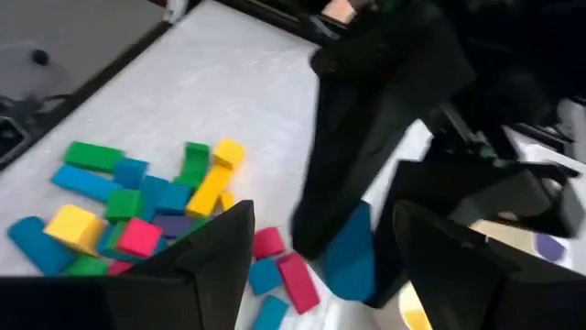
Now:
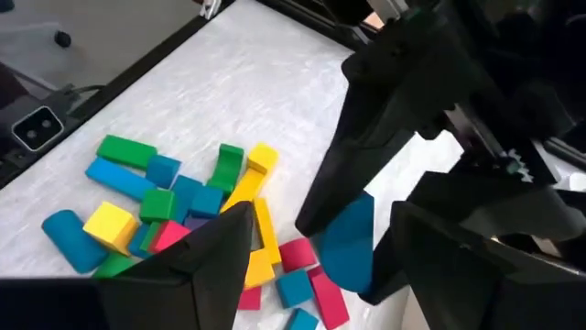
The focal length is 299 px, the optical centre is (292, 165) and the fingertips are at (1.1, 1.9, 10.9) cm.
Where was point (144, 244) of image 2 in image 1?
[109, 243]
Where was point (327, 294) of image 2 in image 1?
[296, 279]
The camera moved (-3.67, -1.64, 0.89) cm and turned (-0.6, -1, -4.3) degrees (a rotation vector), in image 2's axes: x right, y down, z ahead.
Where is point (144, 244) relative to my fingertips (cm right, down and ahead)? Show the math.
Same point in image 1: (109, 243)
Lens distortion: small
Corrected for the turn = (109, 243) rotated by (0.6, 1, 4.3) degrees = (111, 225)
Parallax in x = 111 - 144 = -33 px
Pixels from centre = 111 - 292 = -181 px
Depth = (focal length * move right - pixels from centre * move ahead) / parallax = (299 * (-3.67) - (-181) * 0.89) / (-33) = (-1097.33 - (-161.09)) / (-33) = -936.24 / (-33) = 28.4 cm
Right of the camera ~ -14.2 cm
Down from the camera ~ 7.6 cm
Offset = (right, down, depth) - fingertips = (-14.2, 7.6, 28.4) - (1.1, 1.9, 10.9) = (-15.3, 5.7, 17.5) cm
Is that point where the fingertips would close? no
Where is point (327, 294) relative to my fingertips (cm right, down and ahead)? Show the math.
Same point in image 1: (296, 279)
Lens distortion: small
Corrected for the turn = (296, 279) rotated by (0.6, 1, 4.3) degrees = (293, 276)
Parallax in x = 293 - 327 = -34 px
Pixels from centre = 293 - 292 = 1 px
Depth = (focal length * move right - pixels from centre * move ahead) / parallax = (299 * (-3.67) - 1 * 0.89) / (-34) = (-1097.33 - 0.89) / (-34) = -1098.22 / (-34) = 32.3 cm
Right of the camera = (x - centre x) * depth / focal length = (327 - 292) * 32.3 / 299 = 3.8 cm
Down from the camera = (y - centre y) * depth / focal length = (294 - 165) * 32.3 / 299 = 13.9 cm
Offset = (right, down, depth) - fingertips = (3.8, 13.9, 32.3) - (1.1, 1.9, 10.9) = (2.7, 12.0, 21.4) cm
Is that point where the fingertips would close? no
